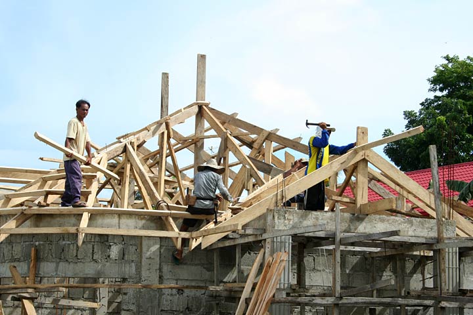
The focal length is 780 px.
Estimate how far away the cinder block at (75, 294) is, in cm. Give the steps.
Endpoints: (67, 293), (84, 293)
Physical size ≈ 29.1 cm
Apparent size = 84 - 67 = 17 px
Distance from the camera = focal length · physical size / apparent size = 780 · 29.1 / 17 = 1335.2 cm
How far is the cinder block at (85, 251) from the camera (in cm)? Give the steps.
Endpoints: (84, 242), (84, 260)
Physical size ≈ 30.4 cm
Apparent size = 260 - 242 = 18 px
Distance from the camera = focal length · physical size / apparent size = 780 · 30.4 / 18 = 1317.3 cm
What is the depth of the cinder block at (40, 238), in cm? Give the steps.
Endpoints: (32, 238), (46, 238)
Physical size ≈ 22.5 cm
Apparent size = 46 - 32 = 14 px
Distance from the camera = focal length · physical size / apparent size = 780 · 22.5 / 14 = 1253.6 cm
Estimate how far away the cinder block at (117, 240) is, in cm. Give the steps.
Endpoints: (108, 239), (123, 239)
Physical size ≈ 24.0 cm
Apparent size = 123 - 108 = 15 px
Distance from the camera = focal length · physical size / apparent size = 780 · 24.0 / 15 = 1248.0 cm
